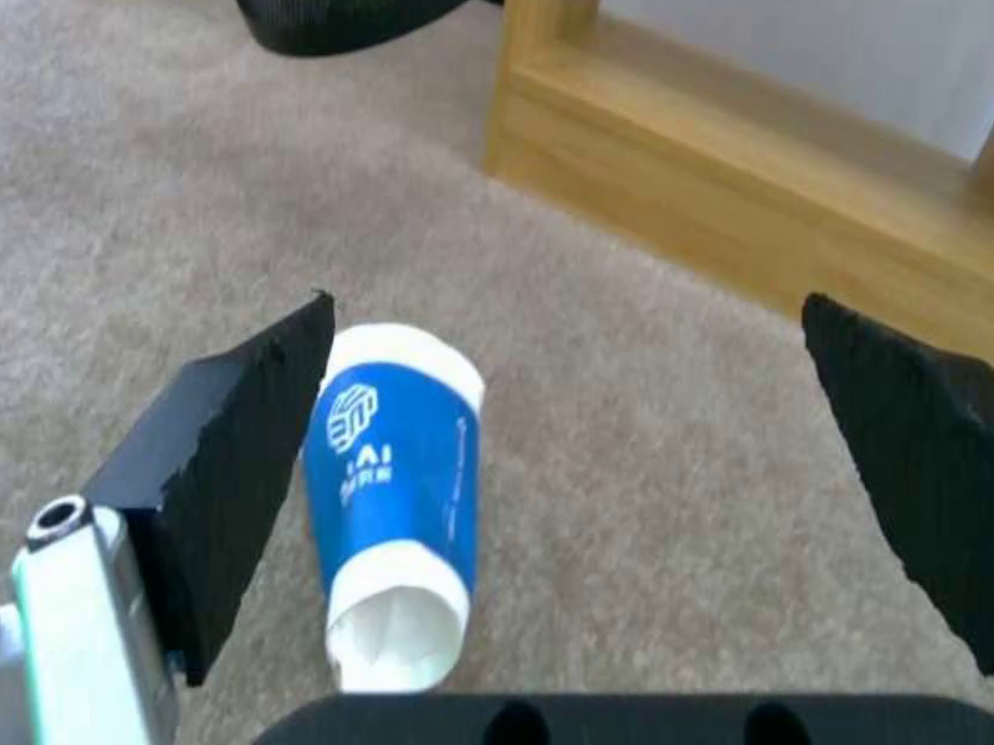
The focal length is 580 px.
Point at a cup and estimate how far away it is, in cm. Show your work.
Position in the image: (391, 447)
Edge pixels: (310, 505), (476, 513)
Size in pixels = sqrt((476 - 310)^2 + (513 - 505)^2) = 166 px
Physical size: about 7.2 cm
Depth = focal length * physical size / size in pixels = 580 * 7.2 / 166 = 25.2 cm
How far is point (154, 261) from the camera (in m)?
0.39
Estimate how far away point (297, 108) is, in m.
0.61
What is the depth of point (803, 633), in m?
0.31
